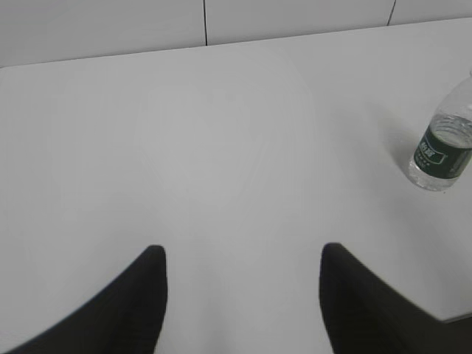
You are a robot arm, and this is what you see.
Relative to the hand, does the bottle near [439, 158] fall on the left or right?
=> Right for the bottle near [439, 158].
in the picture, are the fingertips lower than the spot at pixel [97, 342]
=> No.
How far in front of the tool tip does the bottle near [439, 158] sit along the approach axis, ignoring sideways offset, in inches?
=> Approx. 11.9 in.
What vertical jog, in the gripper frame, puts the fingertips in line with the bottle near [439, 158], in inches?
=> Go 2.8 in down.
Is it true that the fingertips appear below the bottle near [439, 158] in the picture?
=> Yes.
